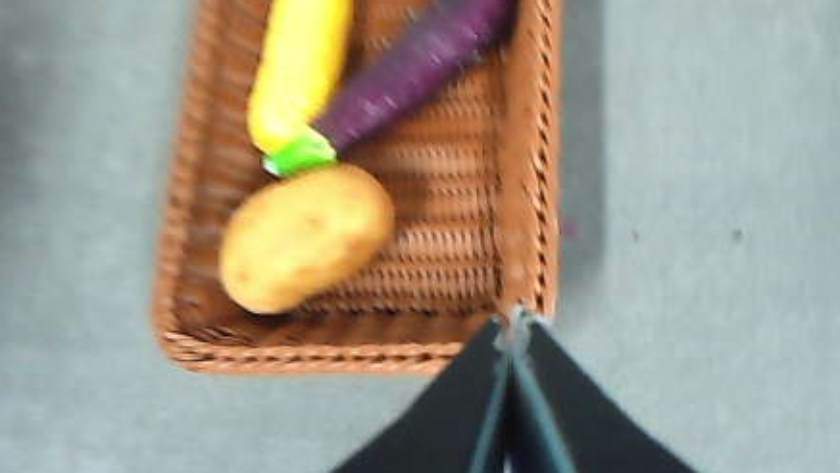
**Question:** If pixel rows were numbered from the bottom of the photo upward, which of the brown potato or the purple eggplant would sit on a higher-numbered row?
**Answer:** the purple eggplant

**Question:** After turning the picture upside down, would the brown potato end up nearer the top edge than the yellow corn cob?
**Answer:** yes

**Question:** Would the purple eggplant overhang the gripper more than the basket @ <535, 135> does?
**Answer:** no

